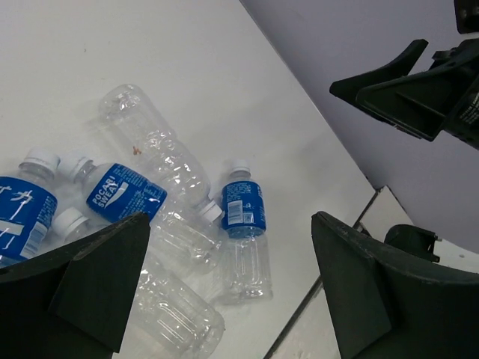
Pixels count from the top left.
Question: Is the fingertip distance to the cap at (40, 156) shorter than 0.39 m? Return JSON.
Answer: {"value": true}

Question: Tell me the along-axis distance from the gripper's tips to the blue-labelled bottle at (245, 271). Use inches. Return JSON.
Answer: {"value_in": 3.5}

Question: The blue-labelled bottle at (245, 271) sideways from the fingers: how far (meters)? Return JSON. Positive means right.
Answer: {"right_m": 0.011}

